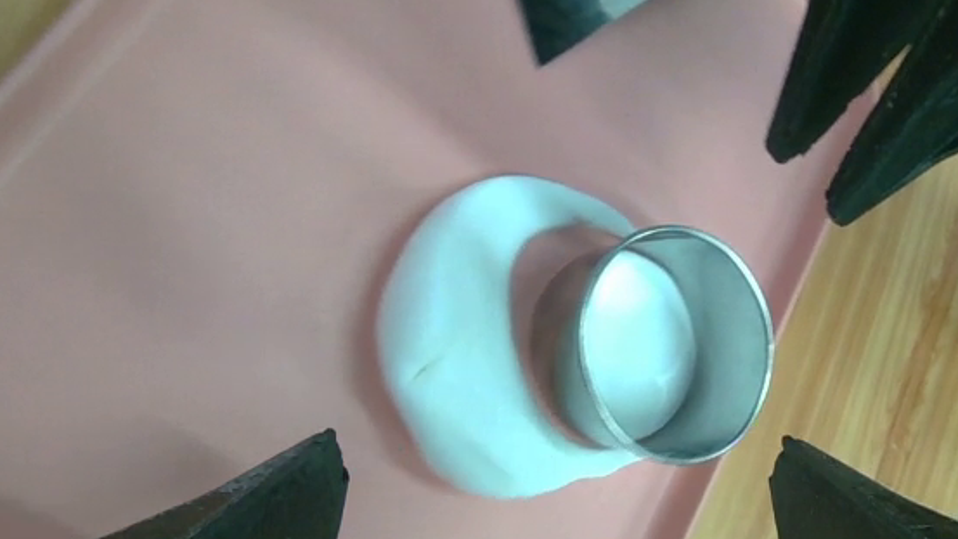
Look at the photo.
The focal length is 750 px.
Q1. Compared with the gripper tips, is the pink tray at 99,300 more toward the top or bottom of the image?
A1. top

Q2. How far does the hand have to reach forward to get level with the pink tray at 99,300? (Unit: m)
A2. about 0.04 m

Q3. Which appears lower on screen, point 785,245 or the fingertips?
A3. the fingertips

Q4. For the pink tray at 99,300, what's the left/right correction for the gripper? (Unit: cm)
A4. 11 cm to the left

